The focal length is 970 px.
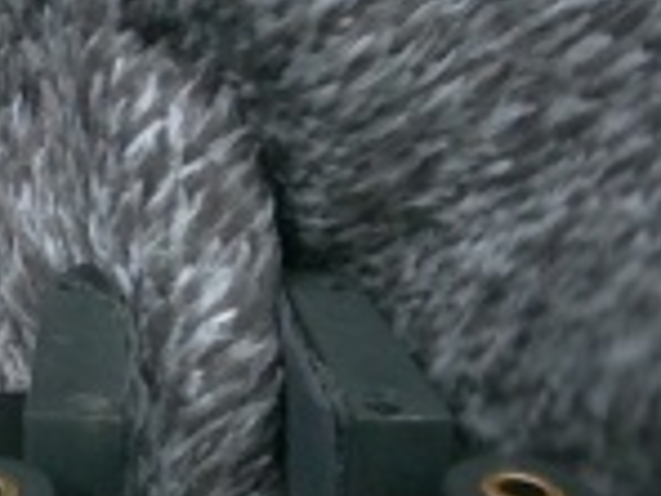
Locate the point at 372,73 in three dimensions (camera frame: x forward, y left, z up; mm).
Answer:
(93, -3, 16)

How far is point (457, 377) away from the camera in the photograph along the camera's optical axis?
0.10 m

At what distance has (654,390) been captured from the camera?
9.3 cm

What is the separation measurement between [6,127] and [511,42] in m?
0.05

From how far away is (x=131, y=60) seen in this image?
9.4 cm

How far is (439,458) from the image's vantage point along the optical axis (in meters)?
0.08

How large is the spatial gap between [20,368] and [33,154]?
0.02 meters

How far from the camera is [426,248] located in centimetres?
10.0

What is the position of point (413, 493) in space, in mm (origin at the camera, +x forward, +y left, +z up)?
(78, -6, -19)

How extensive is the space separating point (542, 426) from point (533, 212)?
20mm

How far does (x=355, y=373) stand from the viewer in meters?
0.08

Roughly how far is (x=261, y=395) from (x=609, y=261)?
0.03 metres

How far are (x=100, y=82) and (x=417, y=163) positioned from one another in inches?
1.25

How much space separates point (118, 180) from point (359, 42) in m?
0.03

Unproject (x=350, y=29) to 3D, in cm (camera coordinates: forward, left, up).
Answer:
(9.5, -0.1, 2.1)

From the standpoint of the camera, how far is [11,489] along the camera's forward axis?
0.217 ft

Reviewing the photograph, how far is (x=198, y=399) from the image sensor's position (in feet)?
0.29

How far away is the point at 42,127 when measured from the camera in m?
0.10
